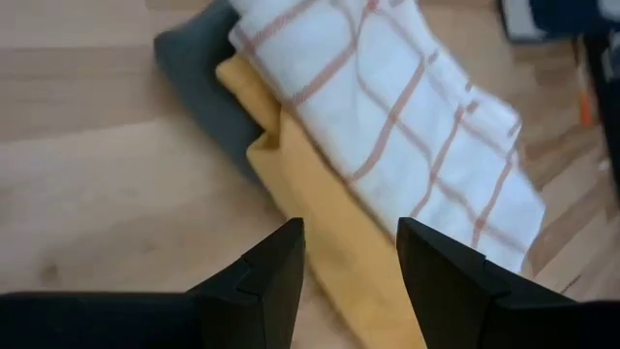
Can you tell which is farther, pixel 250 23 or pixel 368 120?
pixel 368 120

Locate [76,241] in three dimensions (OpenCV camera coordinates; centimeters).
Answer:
(-11.8, 3.2, 15.5)

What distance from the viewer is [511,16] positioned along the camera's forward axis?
15.48 inches

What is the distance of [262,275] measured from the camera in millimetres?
64

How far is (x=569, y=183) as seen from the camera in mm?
455

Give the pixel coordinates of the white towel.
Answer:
(407,126)

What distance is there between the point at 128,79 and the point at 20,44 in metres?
0.046

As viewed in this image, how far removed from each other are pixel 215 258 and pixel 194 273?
0.047ft

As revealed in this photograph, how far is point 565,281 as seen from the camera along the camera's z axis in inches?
16.41

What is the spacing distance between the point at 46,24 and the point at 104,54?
0.027 meters

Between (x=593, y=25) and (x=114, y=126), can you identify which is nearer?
(x=114, y=126)

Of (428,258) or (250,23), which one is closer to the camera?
(428,258)

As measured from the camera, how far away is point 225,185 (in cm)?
19.6

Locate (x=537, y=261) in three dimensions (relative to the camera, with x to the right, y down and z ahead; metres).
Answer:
(0.278, 0.103, 0.384)

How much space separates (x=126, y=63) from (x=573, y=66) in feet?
2.072

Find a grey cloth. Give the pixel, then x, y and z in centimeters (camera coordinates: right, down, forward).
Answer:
(198, 72), at (-5.9, -5.5, 16.2)

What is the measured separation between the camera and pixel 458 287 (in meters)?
0.065

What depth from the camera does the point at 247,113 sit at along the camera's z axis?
0.586ft

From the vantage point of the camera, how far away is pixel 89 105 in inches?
6.42
